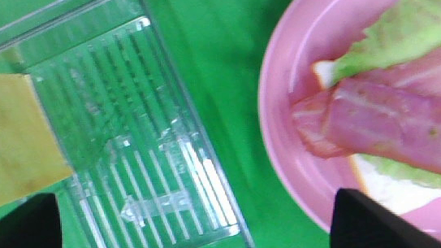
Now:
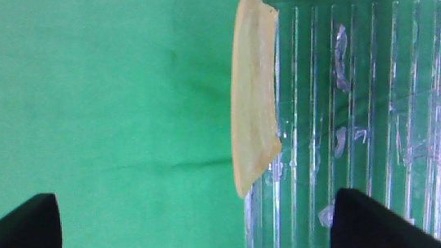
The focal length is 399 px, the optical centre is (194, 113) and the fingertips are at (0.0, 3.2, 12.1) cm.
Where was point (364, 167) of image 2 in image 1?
[137, 164]
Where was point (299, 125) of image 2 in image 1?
[81, 150]
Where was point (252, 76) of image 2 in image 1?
out of view
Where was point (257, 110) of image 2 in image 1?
[16, 150]
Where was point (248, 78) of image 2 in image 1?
out of view
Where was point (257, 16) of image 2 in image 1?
out of view
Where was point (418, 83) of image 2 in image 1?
[143, 89]
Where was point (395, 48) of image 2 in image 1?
[117, 71]
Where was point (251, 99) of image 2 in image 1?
out of view
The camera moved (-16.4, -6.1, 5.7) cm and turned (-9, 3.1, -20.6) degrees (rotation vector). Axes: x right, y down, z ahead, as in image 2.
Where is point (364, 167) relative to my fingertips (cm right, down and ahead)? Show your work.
Match in image 1: (137, 164)
Lens distortion: small
With the camera's turn undone = (137, 164) rotated by (9, -3.1, 20.6) degrees = (112, 75)
Shift in x = 112 - 364 = -252 px
Pixels from centre = 112 - 194 = -82 px
Depth = (focal length * move right - pixels from centre * move ahead) / shift = (399 * (-16.4) - (-82) * 5.7) / (-252) = (-6543.6 - (-467.4)) / (-252) = -6076.2 / (-252) = 24.1 cm
Right of the camera ≈ 10.1 cm
Down from the camera ≈ 3.2 cm
From the fingertips = (right, down, depth) - fingertips = (10.1, 3.2, 24.1) - (0.0, 3.2, 12.1) = (10.1, 0.0, 12.0) cm
Is that point where the fingertips would close? no
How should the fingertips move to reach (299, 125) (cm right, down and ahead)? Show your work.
Match in image 1: (81, 150)
Lens distortion: small
With the camera's turn undone = (81, 150) rotated by (9, -3.1, 20.6) degrees = (62, 42)
Shift in x = 62 - 299 = -237 px
Pixels from centre = 62 - 194 = -132 px
Depth = (focal length * move right - pixels from centre * move ahead) / shift = (399 * (-16.4) - (-132) * 5.7) / (-237) = (-6543.6 - (-752.4)) / (-237) = -5791.2 / (-237) = 24.4 cm
Right of the camera = (x - centre x) * depth / focal length = (299 - 194) * 24.4 / 399 = 6.4 cm
Down from the camera = (y - centre y) * depth / focal length = (125 - 113) * 24.4 / 399 = 0.7 cm
From the fingertips = (right, down, depth) - fingertips = (6.4, 0.7, 24.4) - (0.0, 3.2, 12.1) = (6.4, -2.5, 12.3) cm
Is that point where the fingertips would close? no
